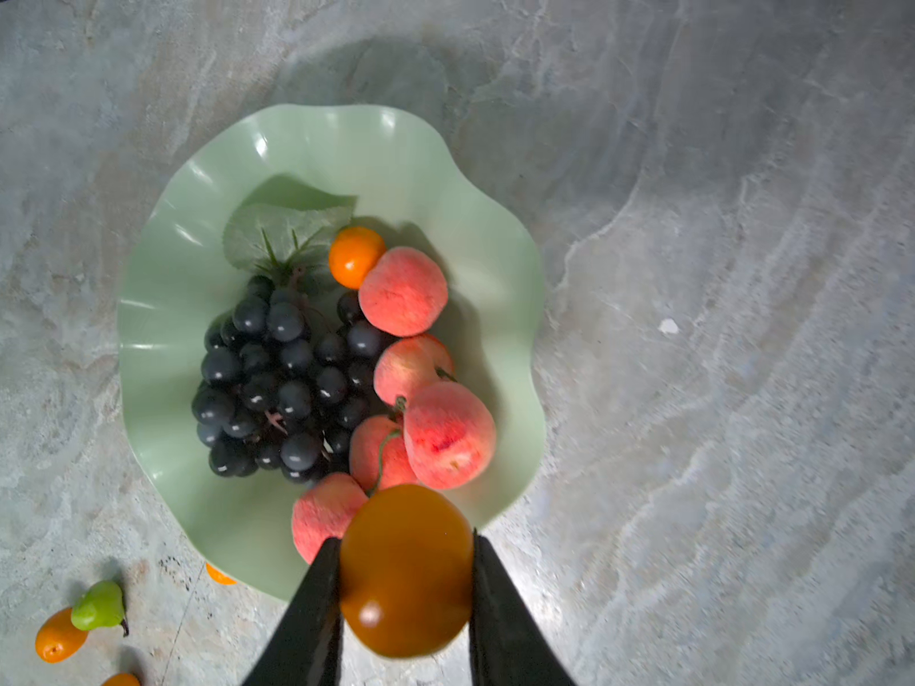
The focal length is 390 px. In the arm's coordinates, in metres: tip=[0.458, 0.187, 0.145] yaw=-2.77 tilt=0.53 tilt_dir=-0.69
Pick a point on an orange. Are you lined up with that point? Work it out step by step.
Orange: pixel (406, 570)
Spot straight below the gripper: (399, 558)
Offset right in the image ~ 0.006 m
Offset up in the image ~ 0.006 m (measured in the arm's xy plane; from this camera angle, the point appears below the landing spot)
Image right, in the arm's axes = (cos(yaw), sin(yaw)) = (cos(-2.77), sin(-2.77)) = (-0.932, -0.363)
Image up, in the arm's axes = (-sin(yaw), cos(yaw)) = (0.363, -0.932)
Move = offset right * image right + offset up * image up = 0.006 * (-0.932, -0.363) + 0.006 * (0.363, -0.932) = (-0.003, -0.008) m
Target = tip + move = (0.458, 0.187) + (-0.003, -0.008) = (0.455, 0.179) m
Length of the move = sqrt((-0.003)**2 + (-0.008)**2) = 0.009 m
Lined up (within 0.02 m)? 0.009 < 0.02, so yes
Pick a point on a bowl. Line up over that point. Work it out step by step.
Bowl: pixel (172, 284)
Spot straight below the gripper: (399, 558)
Offset right in the image ~ -0.157 m
Offset up in the image ~ 0.077 m
Image right, in the arm's axes = (cos(yaw), sin(yaw)) = (cos(-2.77), sin(-2.77)) = (-0.932, -0.363)
Image up, in the arm's axes = (-sin(yaw), cos(yaw)) = (0.363, -0.932)
Move = offset right * image right + offset up * image up = -0.157 * (-0.932, -0.363) + 0.077 * (0.363, -0.932) = (0.174, -0.015) m
Target = tip + move = (0.458, 0.187) + (0.174, -0.015) = (0.632, 0.172) m
Length of the move = sqrt(0.174**2 + (-0.015)**2) = 0.175 m
Lined up to begin with (within 0.02 m)? 0.175 >= 0.02, so no
